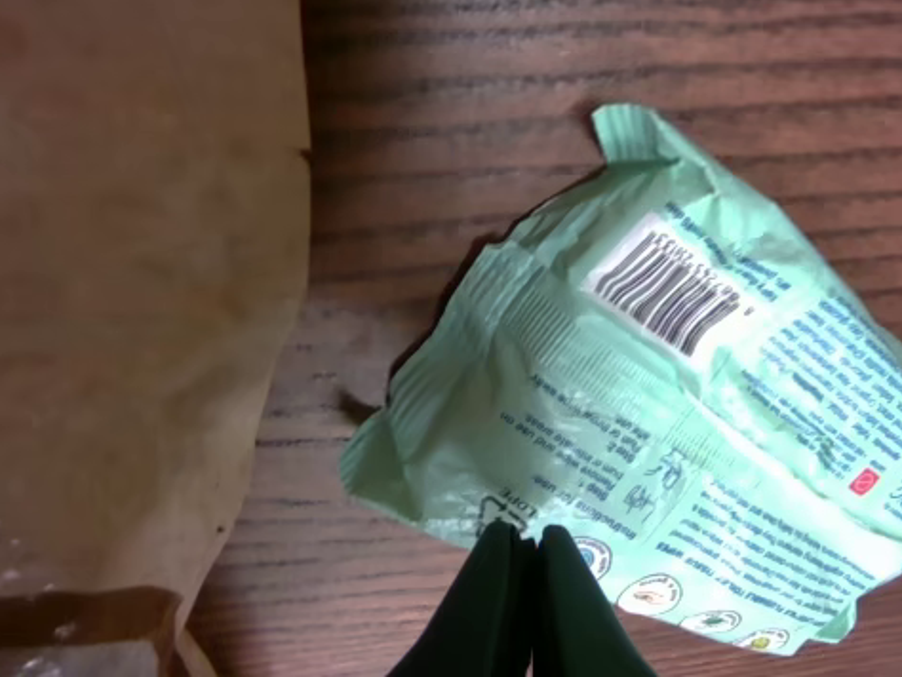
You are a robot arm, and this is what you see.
Measured across, the barcode at (661, 286) comes to 13 mm.
The barcode at (661, 286) lies at roughly 96 mm from the camera.
The actual distance between the barcode at (661, 286) and the small green packet at (657, 394) is close to 18 mm.
